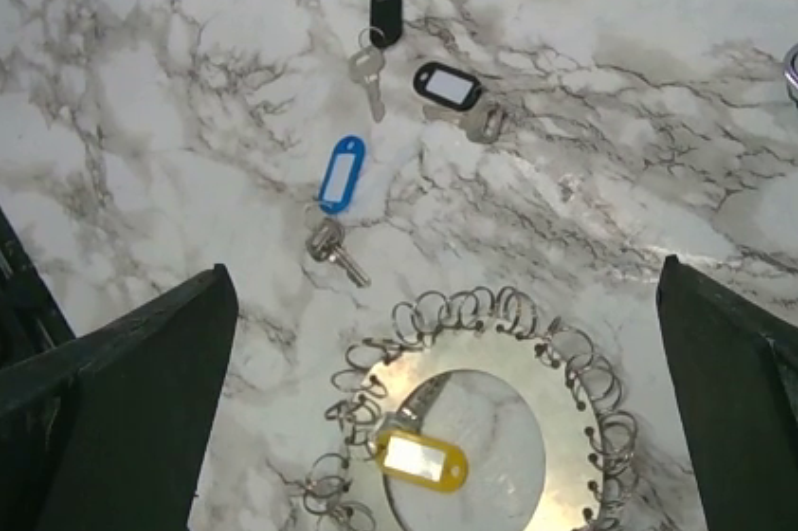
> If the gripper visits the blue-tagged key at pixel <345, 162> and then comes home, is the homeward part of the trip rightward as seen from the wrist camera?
Yes
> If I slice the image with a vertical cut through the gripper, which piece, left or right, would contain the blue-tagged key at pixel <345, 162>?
Left
